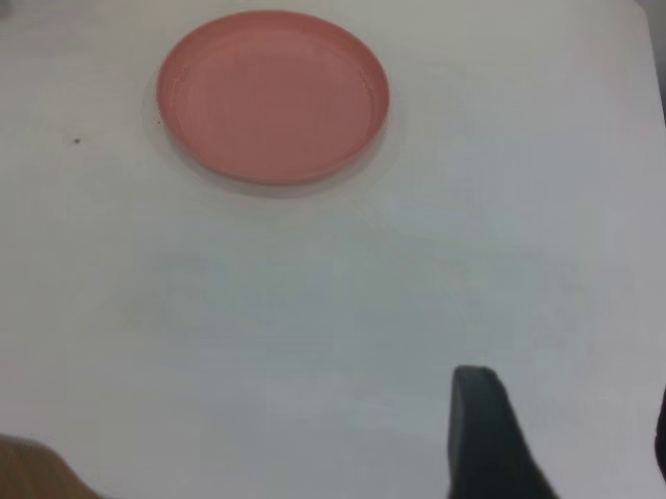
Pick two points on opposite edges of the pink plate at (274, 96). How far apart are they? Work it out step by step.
True span ≈ 20.6 cm
Edges: (157, 97), (388, 97)
Span in pixels = 388 − 157 = 231 px
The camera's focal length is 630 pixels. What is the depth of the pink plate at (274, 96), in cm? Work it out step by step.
Distance from the camera = focal length × true span ÷ span in pixels = 630 × 20.6 ÷ 231 = 56.2 cm
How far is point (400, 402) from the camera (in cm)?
44.0
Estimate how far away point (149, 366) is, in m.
0.441
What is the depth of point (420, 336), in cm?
46.7
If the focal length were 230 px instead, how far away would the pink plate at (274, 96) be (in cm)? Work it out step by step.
Distance from the camera = focal length × true span ÷ span in pixels = 230 × 20.6 ÷ 231 = 20.5 cm
